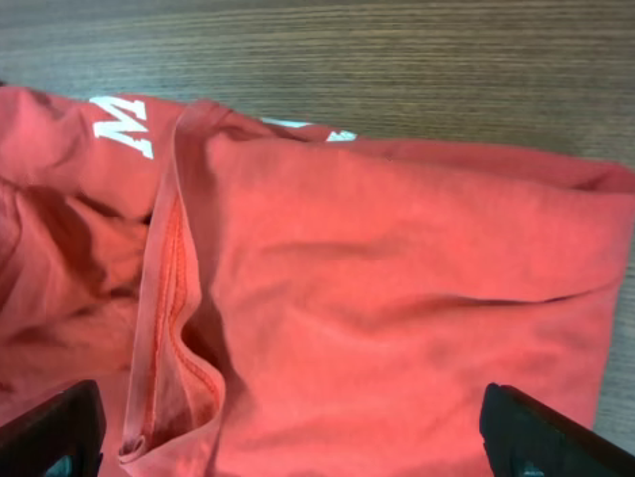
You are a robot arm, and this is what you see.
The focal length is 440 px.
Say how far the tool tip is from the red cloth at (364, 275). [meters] 0.109 meters.
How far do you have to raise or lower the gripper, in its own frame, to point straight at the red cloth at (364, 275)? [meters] Down: 0.025 meters.
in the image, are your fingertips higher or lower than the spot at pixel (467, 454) Higher.
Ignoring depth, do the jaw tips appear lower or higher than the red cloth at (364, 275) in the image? Lower.
